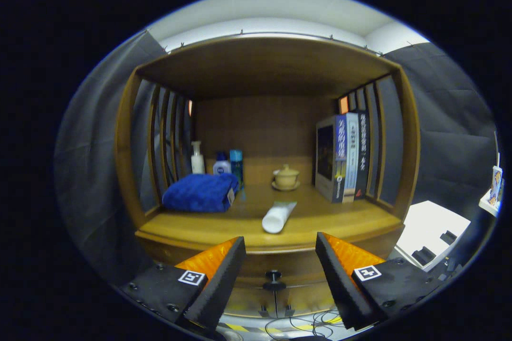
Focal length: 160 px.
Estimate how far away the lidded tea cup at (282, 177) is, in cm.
49.8
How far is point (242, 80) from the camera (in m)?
0.35
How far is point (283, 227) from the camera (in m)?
0.27
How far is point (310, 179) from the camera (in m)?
0.58
